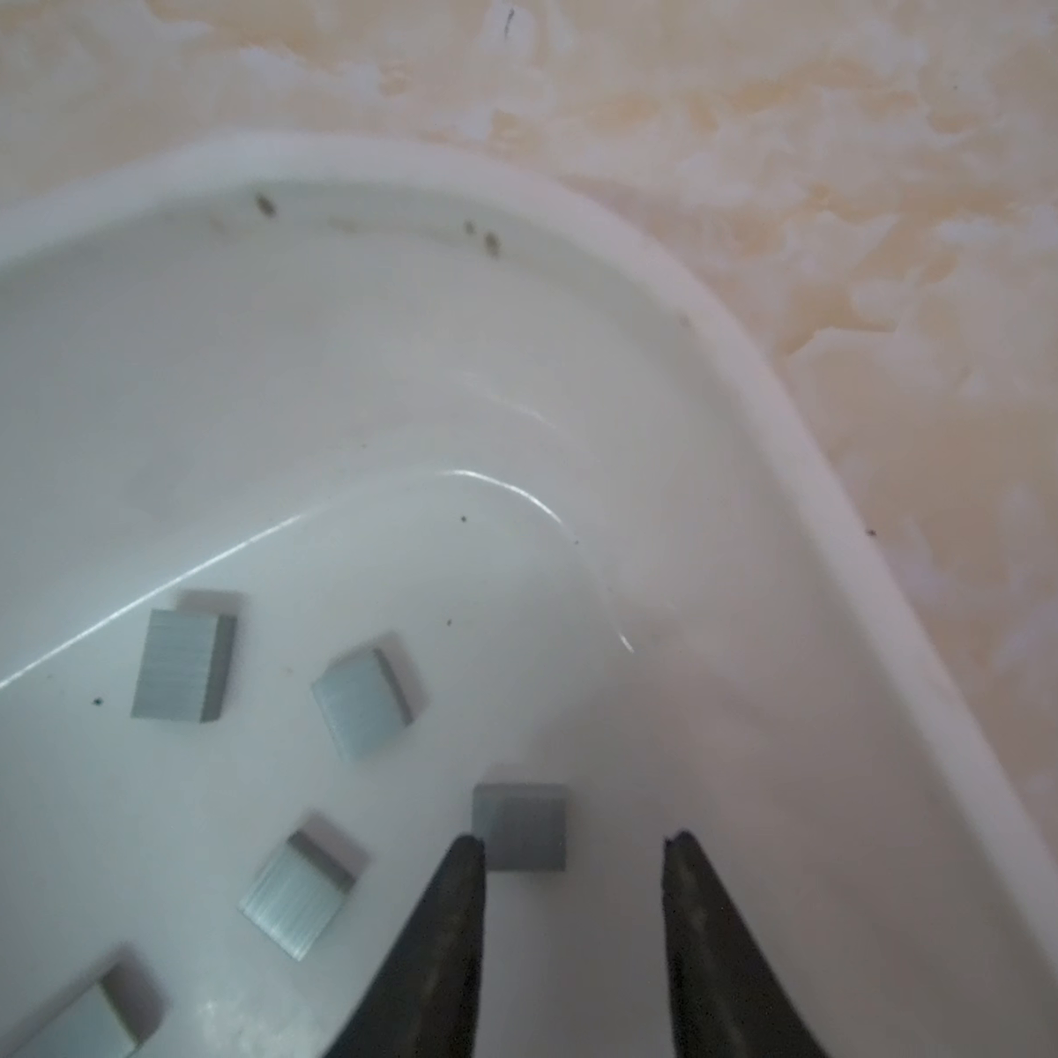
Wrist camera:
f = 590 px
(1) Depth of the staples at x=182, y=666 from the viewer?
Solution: 4 inches
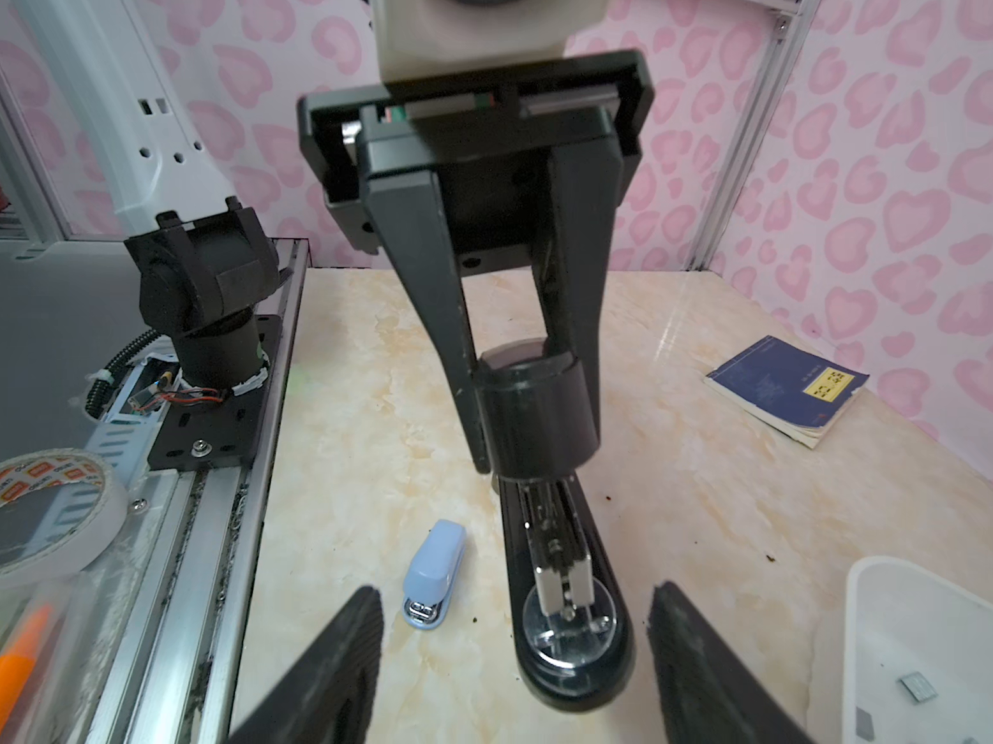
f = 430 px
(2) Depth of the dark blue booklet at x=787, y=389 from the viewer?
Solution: 20 inches
